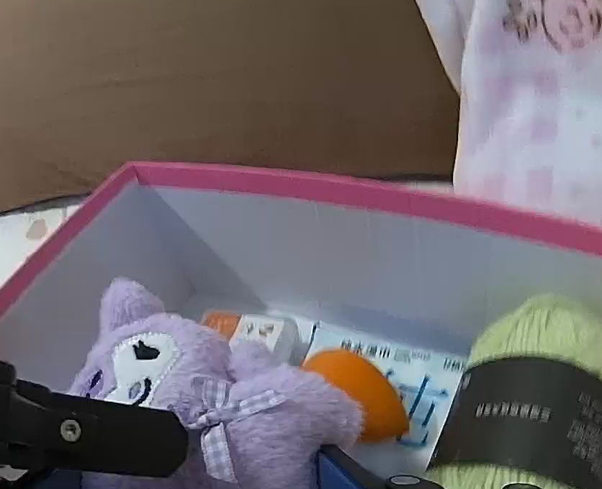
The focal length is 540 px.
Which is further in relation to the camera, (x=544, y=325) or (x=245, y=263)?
(x=245, y=263)

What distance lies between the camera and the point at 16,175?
0.499m

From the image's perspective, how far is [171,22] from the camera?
37.9 cm

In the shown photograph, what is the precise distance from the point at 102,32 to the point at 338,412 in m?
0.398

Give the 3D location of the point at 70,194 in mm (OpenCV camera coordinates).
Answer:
(-225, -55, 497)

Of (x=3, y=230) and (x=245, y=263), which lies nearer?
(x=245, y=263)

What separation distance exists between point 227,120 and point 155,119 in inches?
2.62

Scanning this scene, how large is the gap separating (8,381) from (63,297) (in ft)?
0.685

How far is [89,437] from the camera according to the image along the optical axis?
0.104 m

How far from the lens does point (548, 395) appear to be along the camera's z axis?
0.162 m

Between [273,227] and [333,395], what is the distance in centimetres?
15.4

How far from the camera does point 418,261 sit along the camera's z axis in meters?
0.247

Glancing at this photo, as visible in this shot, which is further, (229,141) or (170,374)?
(229,141)

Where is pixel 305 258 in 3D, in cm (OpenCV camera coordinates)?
(0.3, 0.8, 28.8)

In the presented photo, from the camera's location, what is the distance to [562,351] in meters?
0.173

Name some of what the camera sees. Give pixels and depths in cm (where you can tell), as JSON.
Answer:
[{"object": "brown pillow", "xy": [196, 51], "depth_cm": 37.9}, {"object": "orange sponge", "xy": [360, 393]}, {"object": "green yarn ball", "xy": [555, 341], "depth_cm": 17.7}, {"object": "pink box", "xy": [340, 189], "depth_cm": 24.4}]

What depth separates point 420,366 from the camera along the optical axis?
0.260 metres

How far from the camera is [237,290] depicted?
1.128 ft
